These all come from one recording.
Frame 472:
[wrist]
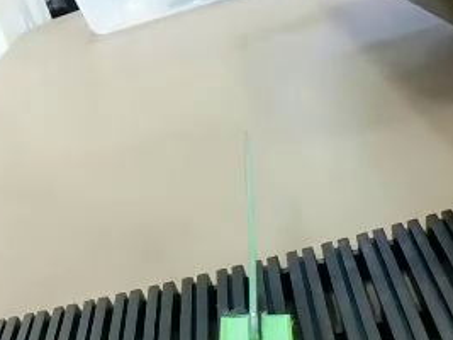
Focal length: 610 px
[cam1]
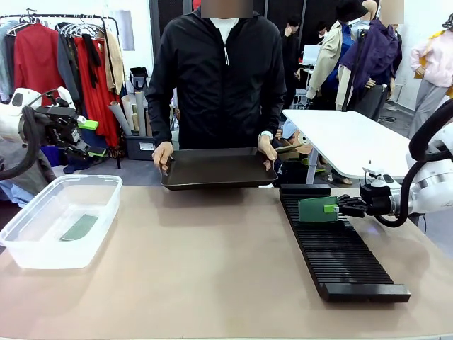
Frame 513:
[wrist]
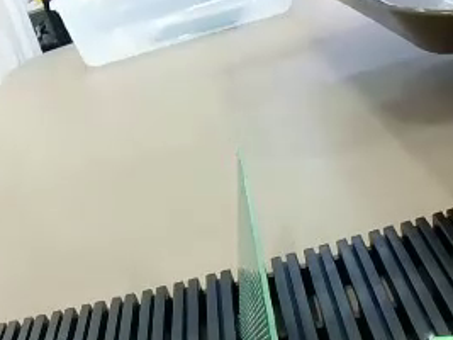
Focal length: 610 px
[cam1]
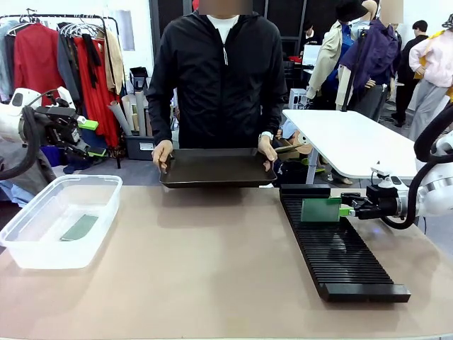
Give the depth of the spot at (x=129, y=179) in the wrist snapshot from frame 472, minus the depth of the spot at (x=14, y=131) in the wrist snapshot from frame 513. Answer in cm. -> -25.4 cm
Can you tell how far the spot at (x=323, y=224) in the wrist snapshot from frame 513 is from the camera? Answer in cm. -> Around 33.2 cm
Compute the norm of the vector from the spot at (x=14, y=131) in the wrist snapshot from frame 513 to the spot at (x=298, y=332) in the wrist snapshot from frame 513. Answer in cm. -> Around 51.6 cm
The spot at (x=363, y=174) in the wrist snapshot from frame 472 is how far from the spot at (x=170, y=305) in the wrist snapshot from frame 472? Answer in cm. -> Around 14.0 cm
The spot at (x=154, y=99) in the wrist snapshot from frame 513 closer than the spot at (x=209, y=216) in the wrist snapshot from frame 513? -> No
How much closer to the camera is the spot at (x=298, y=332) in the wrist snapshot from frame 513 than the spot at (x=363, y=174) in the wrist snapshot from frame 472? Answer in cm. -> 10.1 cm
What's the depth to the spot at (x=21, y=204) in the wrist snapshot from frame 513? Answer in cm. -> Around 47.1 cm
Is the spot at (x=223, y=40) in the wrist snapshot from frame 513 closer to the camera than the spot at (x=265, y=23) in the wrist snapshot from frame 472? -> No
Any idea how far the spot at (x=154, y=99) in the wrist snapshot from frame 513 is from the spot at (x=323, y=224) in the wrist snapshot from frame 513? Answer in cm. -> Around 32.3 cm
